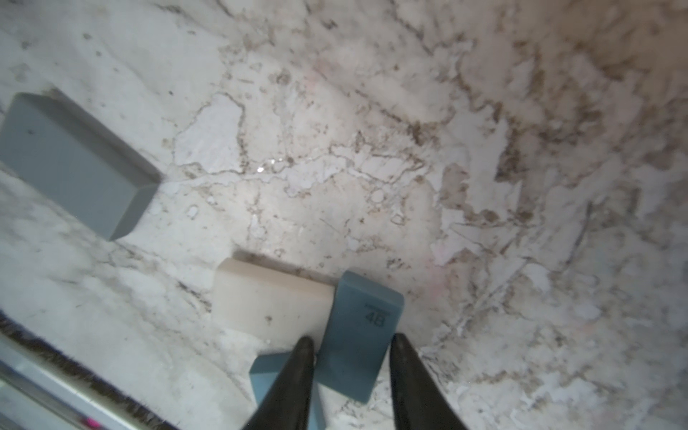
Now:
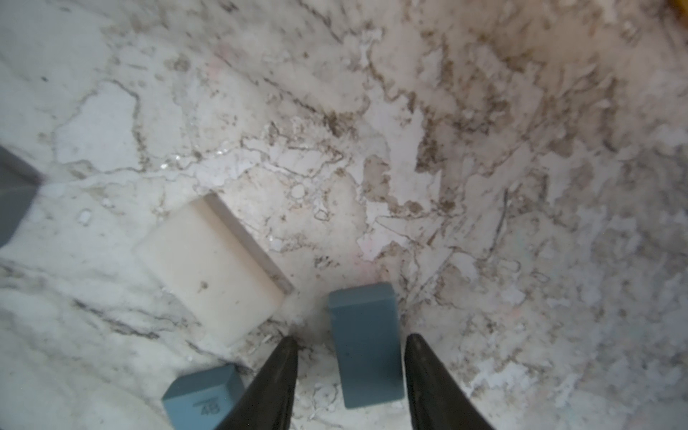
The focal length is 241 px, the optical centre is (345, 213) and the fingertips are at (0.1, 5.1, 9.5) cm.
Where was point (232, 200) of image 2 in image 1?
[317, 202]
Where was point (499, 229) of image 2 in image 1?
[578, 242]
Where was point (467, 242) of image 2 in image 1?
[542, 253]
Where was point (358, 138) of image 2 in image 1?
[440, 146]
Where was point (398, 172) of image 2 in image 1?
[477, 181]
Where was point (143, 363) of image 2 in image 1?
[229, 341]
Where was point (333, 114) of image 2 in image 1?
[418, 123]
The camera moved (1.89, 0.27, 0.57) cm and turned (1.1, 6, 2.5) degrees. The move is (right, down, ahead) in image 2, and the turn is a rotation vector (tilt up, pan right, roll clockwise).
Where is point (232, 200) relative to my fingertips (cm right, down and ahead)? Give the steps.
Same point in image 1: (317, 202)
Lens distortion: small
Corrected for the turn = (317, 202) rotated by (-1.1, -6, -2.5) degrees = (291, 208)
Shift in x = 291 - 232 = 59 px
Pixels from centre = 291 - 345 = -54 px
Depth = (focal length · move right - pixels from centre · move ahead) / shift = (241 · 1.89 - (-54) · 0.57) / 59 = (455.49 - (-30.78)) / 59 = 486.27 / 59 = 8.2 cm
Right of the camera = (x - centre x) · depth / focal length = (232 - 345) · 8.2 / 241 = -3.8 cm
Down from the camera = (y - centre y) · depth / focal length = (200 - 213) · 8.2 / 241 = -0.4 cm
From the fingertips = (right, down, depth) - fingertips = (-3.8, -0.4, 8.2) - (0.1, 5.1, 9.5) = (-3.9, -5.5, -1.3) cm
Is that point where the fingertips would close? no
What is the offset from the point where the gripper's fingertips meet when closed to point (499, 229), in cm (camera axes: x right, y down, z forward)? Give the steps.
Same point in image 1: (578, 242)
Lens distortion: small
Corrected for the turn = (578, 242) rotated by (-1.1, -6, -2.5) degrees = (535, 235)
Shift in x = 535 - 499 = 36 px
Pixels from centre = 535 - 345 = 190 px
Depth = (focal length · move right - pixels from centre · move ahead) / shift = (241 · 1.89 - 190 · 0.57) / 36 = (455.49 - 108.3) / 36 = 347.19 / 36 = 9.6 cm
Right of the camera = (x - centre x) · depth / focal length = (499 - 345) · 9.6 / 241 = 6.1 cm
Down from the camera = (y - centre y) · depth / focal length = (229 - 213) · 9.6 / 241 = 0.6 cm
From the fingertips = (right, down, depth) - fingertips = (6.1, 0.6, 9.6) - (0.1, 5.1, 9.5) = (6.0, -4.5, 0.1) cm
Is that point where the fingertips would close? no
